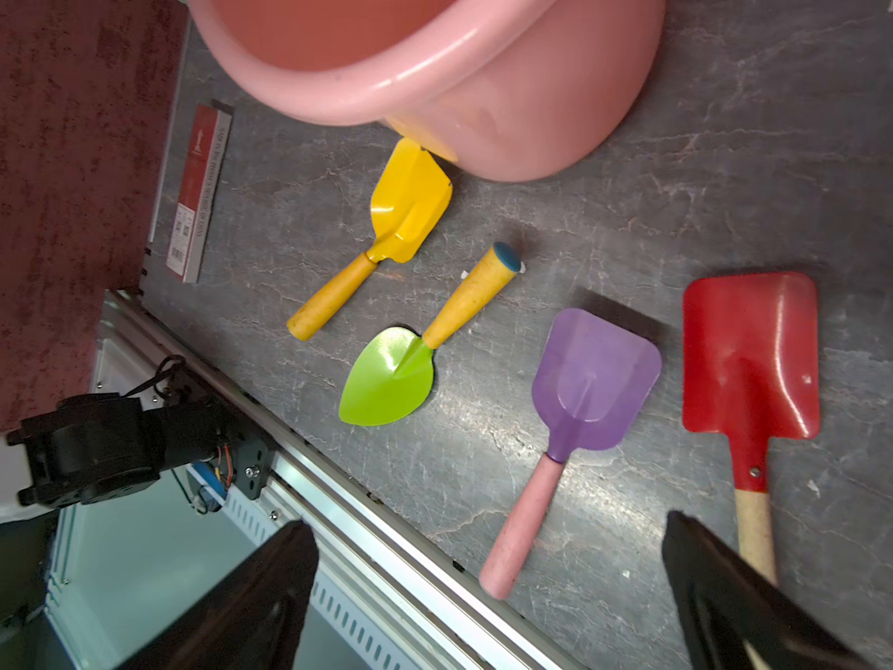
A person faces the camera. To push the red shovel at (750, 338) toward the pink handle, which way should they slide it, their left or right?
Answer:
right
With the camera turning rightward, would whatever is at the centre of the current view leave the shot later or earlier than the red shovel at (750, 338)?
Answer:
earlier
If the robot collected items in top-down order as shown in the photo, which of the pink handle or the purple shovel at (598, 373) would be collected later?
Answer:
the pink handle
